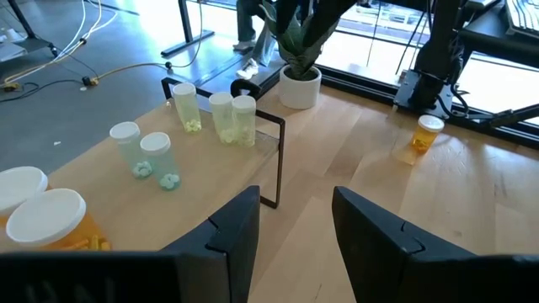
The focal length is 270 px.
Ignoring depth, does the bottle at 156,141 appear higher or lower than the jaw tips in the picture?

higher

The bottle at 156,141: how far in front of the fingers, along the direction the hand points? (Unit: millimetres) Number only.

153

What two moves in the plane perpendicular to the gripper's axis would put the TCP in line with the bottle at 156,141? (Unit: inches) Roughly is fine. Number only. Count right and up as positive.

(-5, -1)

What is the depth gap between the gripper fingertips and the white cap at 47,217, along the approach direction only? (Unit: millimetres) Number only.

69

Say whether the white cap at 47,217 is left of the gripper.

yes

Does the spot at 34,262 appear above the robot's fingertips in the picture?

no

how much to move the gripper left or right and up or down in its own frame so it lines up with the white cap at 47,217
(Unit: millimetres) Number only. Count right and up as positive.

(-171, -53)

